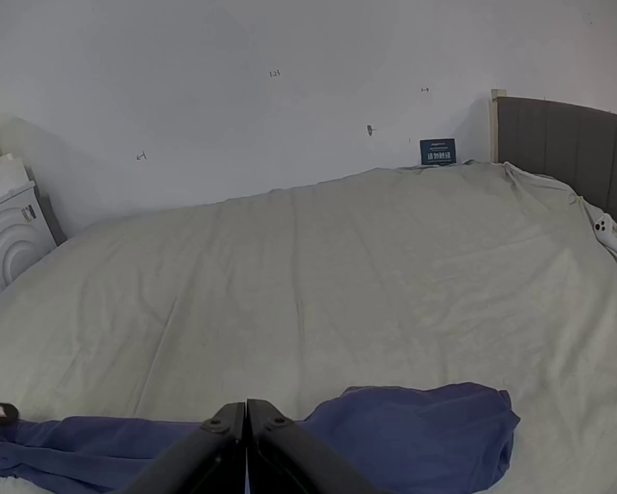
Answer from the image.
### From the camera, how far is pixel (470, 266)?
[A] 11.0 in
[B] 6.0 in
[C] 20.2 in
[C]

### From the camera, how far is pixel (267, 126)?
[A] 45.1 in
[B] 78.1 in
[A]

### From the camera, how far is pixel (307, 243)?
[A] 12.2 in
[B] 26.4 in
[B]

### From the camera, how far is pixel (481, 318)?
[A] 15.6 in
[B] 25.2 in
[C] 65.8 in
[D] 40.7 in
[A]

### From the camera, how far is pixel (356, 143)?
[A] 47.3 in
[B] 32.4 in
[A]

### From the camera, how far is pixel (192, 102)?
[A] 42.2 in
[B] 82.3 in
[A]

